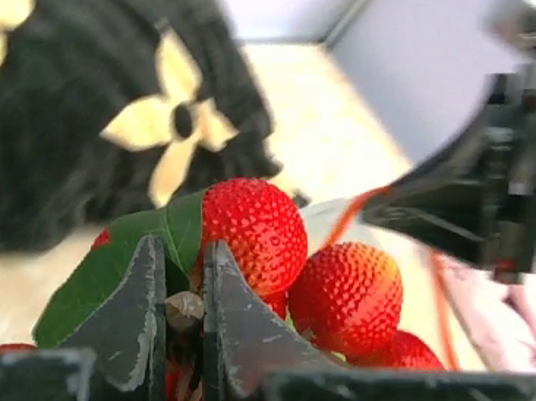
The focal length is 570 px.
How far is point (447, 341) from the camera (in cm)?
69.2
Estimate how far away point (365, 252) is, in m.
0.172
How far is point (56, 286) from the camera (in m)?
0.529
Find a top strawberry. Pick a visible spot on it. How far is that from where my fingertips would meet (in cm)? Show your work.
Where the fingertips would meet: at (189, 254), depth ≈ 14.9 cm
Top strawberry: at (248, 215), depth ≈ 14.9 cm
Forward = object depth - fingertip depth = 14.9 - 14.9 = 0.0 cm
Right of the fingertips ≈ 1.5 cm
Down from the fingertips ≈ -1.0 cm
Straight-line distance = √(forward² + right² + down²) = √(0.0² + 1.5² + (-1.0)²) = 1.8 cm
